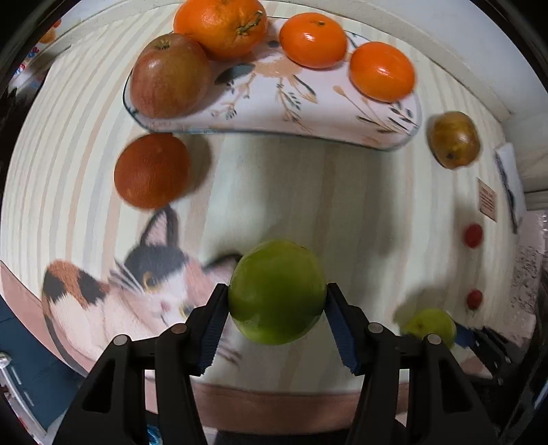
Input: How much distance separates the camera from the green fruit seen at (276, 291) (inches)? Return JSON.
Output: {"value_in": 3.7}
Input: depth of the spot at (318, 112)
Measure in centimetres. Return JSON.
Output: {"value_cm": 15.1}
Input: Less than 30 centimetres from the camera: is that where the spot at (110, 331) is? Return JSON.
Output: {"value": true}
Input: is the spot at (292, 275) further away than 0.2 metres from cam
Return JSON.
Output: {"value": false}
